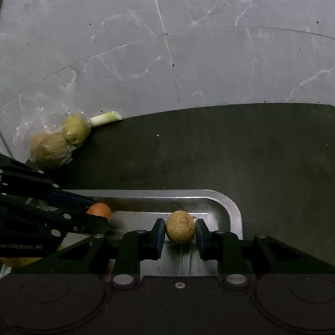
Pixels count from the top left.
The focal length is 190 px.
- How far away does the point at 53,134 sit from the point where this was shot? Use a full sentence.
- The range from the camera to the point at 53,134 is 30.8 centimetres.
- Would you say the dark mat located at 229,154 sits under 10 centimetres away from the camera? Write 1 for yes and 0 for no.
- 0
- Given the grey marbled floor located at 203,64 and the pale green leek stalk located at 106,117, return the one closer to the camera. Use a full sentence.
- In this photo, of the grey marbled floor located at 203,64 and the pale green leek stalk located at 106,117, the one closer to the camera is the grey marbled floor.
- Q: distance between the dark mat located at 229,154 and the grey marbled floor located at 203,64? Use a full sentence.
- The direct distance between the dark mat located at 229,154 and the grey marbled floor located at 203,64 works out to 15.8 centimetres.
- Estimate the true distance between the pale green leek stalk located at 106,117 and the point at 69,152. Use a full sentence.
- As the crow flies, the pale green leek stalk located at 106,117 to the point at 69,152 is 10.1 centimetres.
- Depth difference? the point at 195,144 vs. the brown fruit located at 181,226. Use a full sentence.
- Depth-wise, the point at 195,144 exceeds the brown fruit located at 181,226 by 13.1 centimetres.
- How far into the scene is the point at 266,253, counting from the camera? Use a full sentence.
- The point at 266,253 appears at a camera distance of 6.7 centimetres.
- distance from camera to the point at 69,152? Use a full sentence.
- The range from the camera to the point at 69,152 is 31.8 centimetres.
